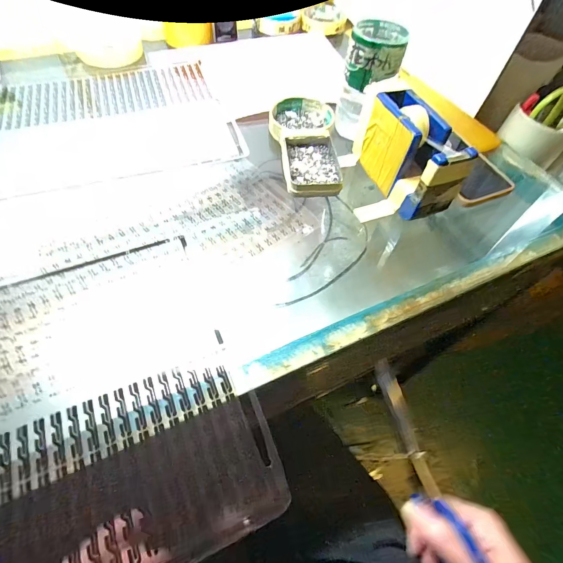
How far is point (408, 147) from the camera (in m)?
0.317
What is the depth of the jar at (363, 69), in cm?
38.7
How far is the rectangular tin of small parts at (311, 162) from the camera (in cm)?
37.3
